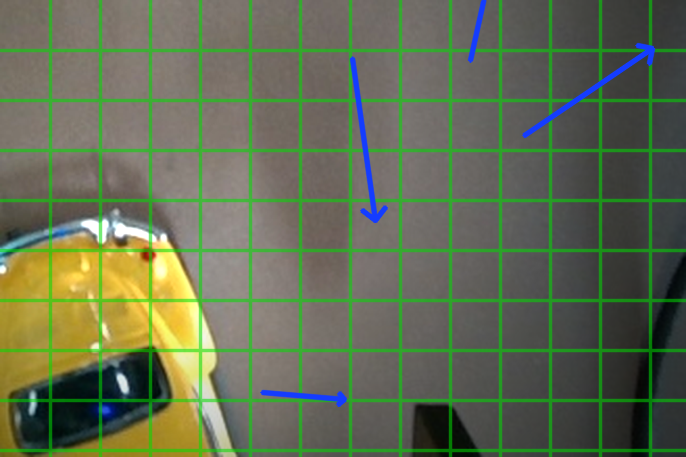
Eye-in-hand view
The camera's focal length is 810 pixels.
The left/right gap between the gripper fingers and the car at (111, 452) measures 0.010m left.
